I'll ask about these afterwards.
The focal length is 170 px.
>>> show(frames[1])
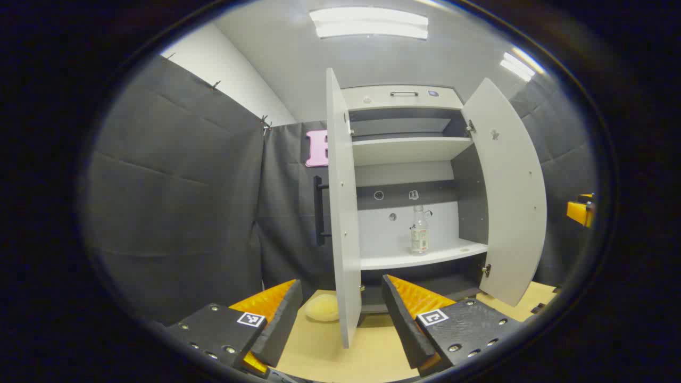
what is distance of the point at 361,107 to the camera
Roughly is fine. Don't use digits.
five hundred eighty-seven millimetres

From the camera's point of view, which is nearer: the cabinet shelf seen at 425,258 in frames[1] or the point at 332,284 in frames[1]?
the cabinet shelf seen at 425,258 in frames[1]

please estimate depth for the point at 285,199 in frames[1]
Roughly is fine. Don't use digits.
one thousand seventy-two millimetres

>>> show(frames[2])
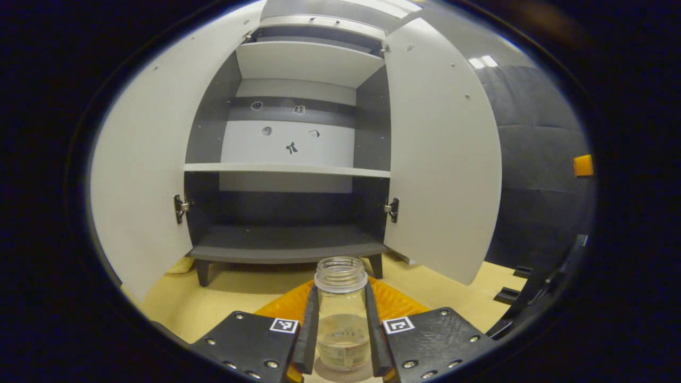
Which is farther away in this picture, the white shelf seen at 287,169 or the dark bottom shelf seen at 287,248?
the dark bottom shelf

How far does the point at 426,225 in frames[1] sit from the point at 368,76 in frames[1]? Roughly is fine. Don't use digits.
two thousand six hundred fifty-four millimetres

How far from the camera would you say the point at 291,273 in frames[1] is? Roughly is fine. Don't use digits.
nine hundred eighty-one millimetres

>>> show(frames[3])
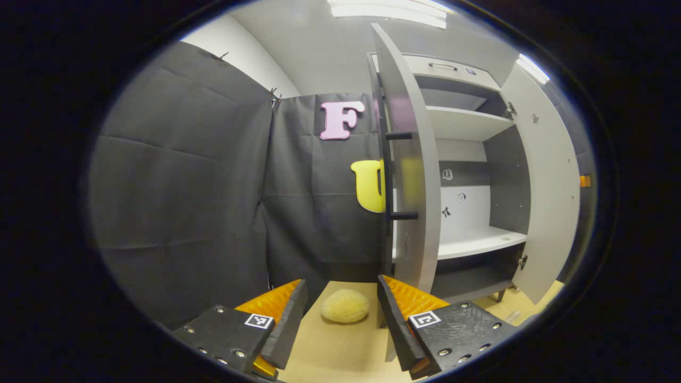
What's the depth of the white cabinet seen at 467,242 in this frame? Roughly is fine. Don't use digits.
four hundred forty-three millimetres

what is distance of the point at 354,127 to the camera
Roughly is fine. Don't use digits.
nine hundred seventy-three millimetres

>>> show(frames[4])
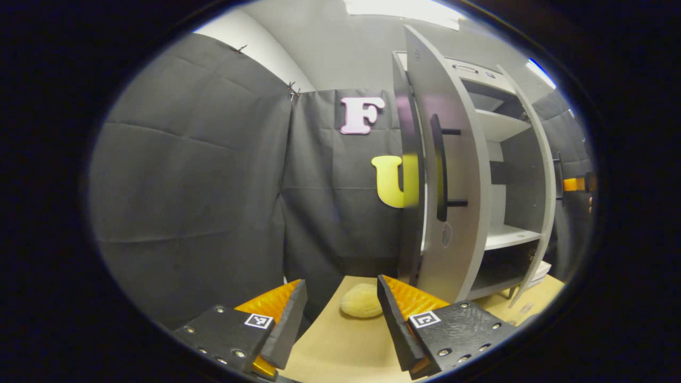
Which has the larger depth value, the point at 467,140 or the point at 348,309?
the point at 348,309

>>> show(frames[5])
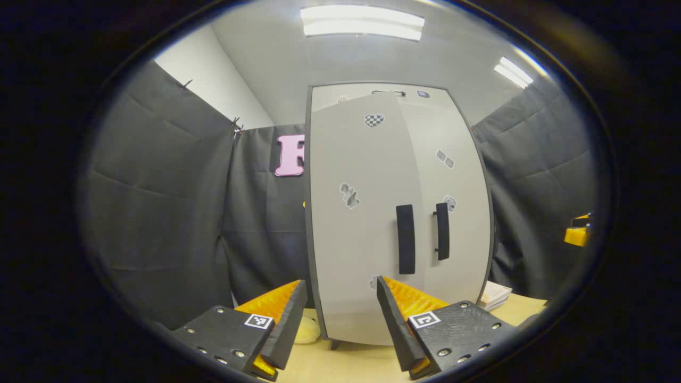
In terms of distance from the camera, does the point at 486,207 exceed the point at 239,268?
nope

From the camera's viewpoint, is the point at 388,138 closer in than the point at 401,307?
nope

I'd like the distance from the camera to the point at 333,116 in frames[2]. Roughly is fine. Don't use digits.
six hundred fifteen millimetres

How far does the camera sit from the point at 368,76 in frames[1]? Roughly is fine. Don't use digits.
two thousand twenty-two millimetres

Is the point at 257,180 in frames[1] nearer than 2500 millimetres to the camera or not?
yep

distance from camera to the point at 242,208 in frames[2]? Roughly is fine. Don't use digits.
five hundred two millimetres

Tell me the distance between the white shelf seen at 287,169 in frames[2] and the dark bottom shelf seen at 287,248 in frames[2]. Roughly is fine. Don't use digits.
two hundred seven millimetres

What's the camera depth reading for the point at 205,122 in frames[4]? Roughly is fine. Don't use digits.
four hundred fifty-four millimetres

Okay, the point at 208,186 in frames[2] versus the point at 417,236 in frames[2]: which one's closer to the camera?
the point at 417,236 in frames[2]

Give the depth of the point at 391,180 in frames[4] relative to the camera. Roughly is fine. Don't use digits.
eight hundred fifty millimetres

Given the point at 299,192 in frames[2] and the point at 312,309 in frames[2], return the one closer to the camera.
the point at 312,309 in frames[2]

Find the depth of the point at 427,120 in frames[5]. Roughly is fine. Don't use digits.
four hundred fifty-nine millimetres

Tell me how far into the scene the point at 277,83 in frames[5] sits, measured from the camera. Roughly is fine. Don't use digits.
two thousand fifty-six millimetres

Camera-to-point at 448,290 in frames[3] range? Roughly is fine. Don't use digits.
four hundred six millimetres

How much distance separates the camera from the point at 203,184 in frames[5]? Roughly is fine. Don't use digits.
seven hundred thirty-one millimetres

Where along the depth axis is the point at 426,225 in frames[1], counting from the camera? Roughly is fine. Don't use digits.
five hundred seventy-seven millimetres

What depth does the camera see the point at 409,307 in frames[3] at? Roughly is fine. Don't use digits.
eighty millimetres

